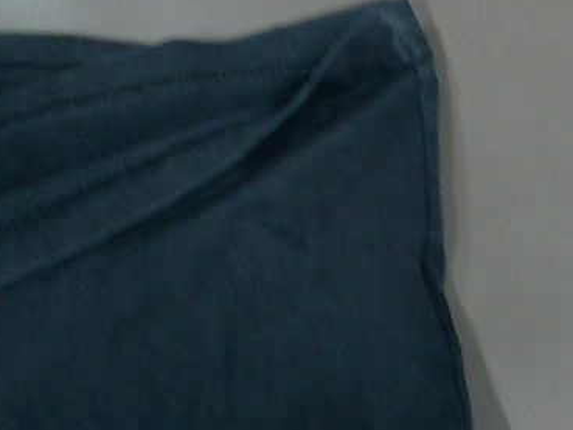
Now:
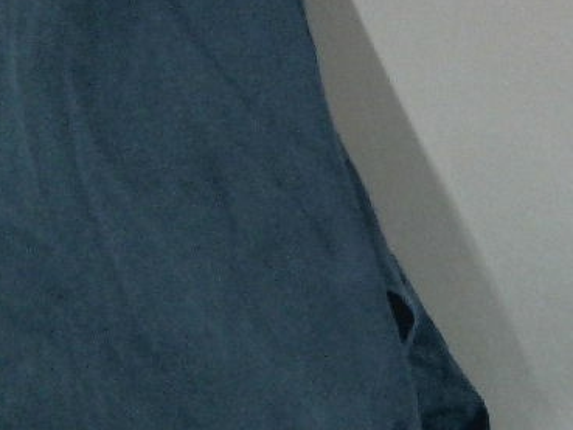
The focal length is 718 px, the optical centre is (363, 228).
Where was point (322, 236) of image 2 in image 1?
out of view
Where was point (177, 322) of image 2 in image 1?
out of view
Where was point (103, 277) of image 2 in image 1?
out of view
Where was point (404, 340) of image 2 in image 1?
out of view
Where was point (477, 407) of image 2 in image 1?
out of view
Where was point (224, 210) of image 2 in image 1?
out of view
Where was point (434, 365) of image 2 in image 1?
out of view
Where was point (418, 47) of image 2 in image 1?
out of view
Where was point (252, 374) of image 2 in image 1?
out of view
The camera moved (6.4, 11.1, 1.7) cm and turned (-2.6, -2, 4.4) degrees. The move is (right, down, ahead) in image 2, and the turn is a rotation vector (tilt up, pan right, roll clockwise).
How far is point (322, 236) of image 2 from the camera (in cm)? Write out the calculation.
In image 1: out of view, so can't triangulate
Depth by eye ≈ 19.4 cm
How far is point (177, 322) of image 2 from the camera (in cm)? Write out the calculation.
In image 1: out of view, so can't triangulate
Depth by eye ≈ 19.9 cm
